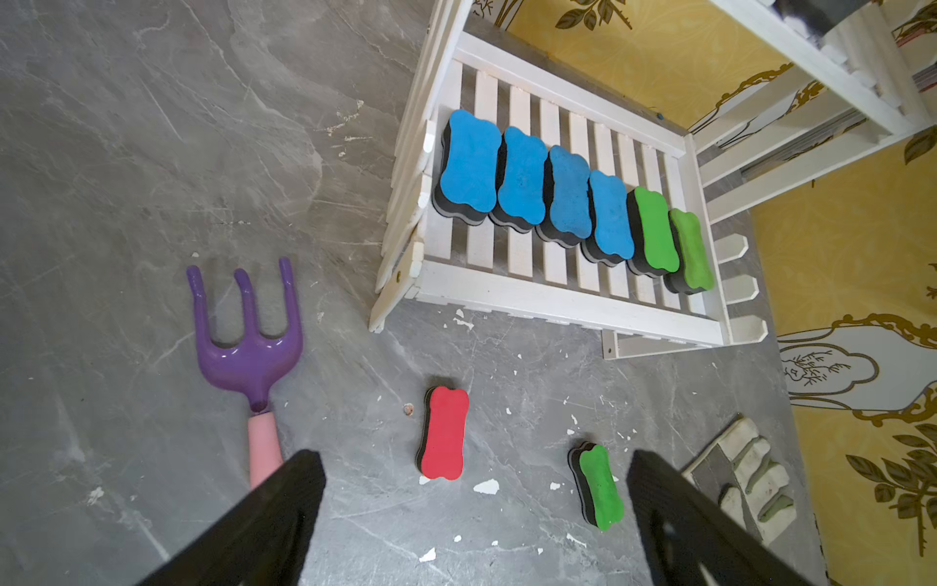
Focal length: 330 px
Need depth of the purple garden fork at (249, 333) from the camera. Use a full sentence.
Relative to the camera, the purple garden fork at (249, 333) sits at a depth of 266 millimeters.
How much space is there between your fingertips and the red eraser at (444, 433)? Reply in plain English.
Distance from the fingertips to the red eraser at (444, 433): 208 millimeters.
Does the purple garden fork at (249, 333) lie on the left-hand or right-hand side of the gripper? Use a full sentence.
Compared with the jaws, the purple garden fork at (249, 333) is off to the left.
